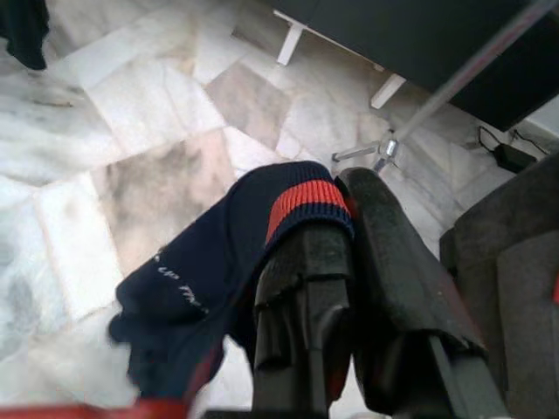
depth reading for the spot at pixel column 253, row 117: 109.7 cm
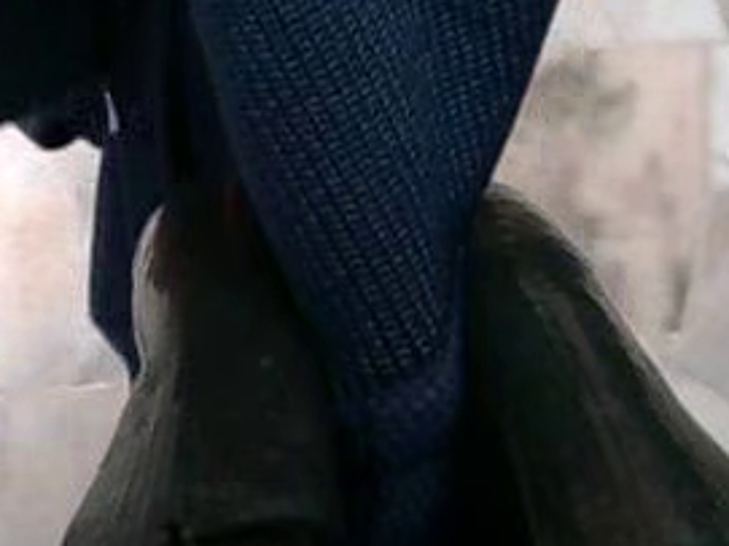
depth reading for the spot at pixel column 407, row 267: 6.5 cm
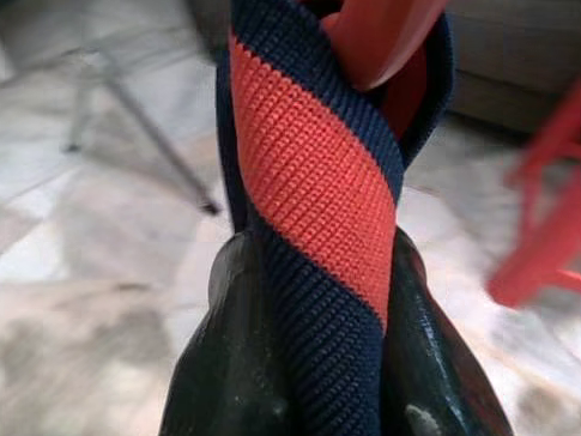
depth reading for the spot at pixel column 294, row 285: 5.8 cm
